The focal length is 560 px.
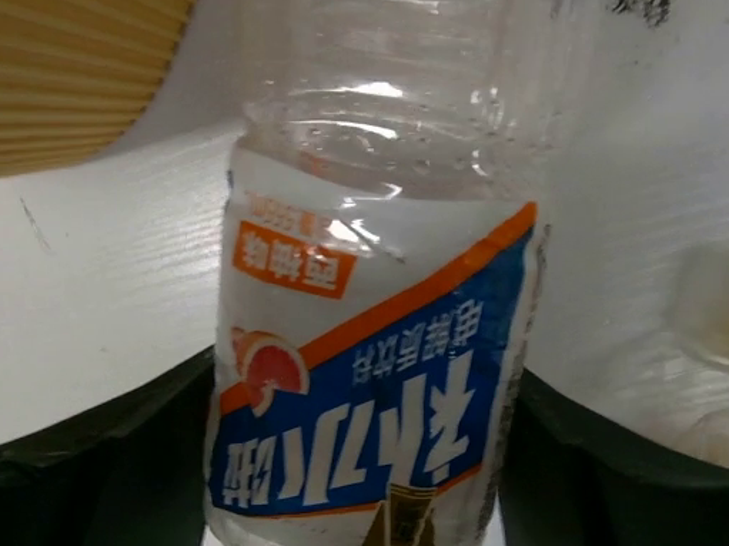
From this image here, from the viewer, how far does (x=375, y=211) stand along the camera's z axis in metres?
0.087

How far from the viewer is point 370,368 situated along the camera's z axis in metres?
0.089

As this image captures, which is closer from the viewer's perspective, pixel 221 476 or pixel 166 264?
pixel 221 476

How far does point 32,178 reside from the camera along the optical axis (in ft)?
0.567

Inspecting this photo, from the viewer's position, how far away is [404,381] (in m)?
0.090

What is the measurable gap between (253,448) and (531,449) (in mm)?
46

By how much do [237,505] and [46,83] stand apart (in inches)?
3.75

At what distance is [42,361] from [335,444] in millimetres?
138

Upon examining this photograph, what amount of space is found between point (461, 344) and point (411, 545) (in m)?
0.037

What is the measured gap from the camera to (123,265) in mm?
173

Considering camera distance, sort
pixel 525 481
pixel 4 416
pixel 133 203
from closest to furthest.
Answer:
pixel 525 481
pixel 133 203
pixel 4 416

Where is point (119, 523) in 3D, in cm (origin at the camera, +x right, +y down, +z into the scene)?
(-3.0, 3.1, 6.8)

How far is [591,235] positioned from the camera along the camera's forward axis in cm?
14.6

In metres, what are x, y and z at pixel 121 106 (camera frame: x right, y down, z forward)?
(-0.063, -0.043, 0.149)

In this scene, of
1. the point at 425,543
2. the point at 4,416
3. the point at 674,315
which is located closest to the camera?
the point at 425,543

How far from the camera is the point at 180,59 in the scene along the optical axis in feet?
0.513

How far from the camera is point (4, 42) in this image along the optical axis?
0.104m

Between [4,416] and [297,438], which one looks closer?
[297,438]

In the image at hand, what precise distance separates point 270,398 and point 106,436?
25 millimetres

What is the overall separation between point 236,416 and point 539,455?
52mm

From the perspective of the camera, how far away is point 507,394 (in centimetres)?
9.6

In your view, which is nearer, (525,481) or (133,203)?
(525,481)

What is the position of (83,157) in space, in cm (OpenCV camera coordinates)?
(-8.0, -3.3, 16.3)
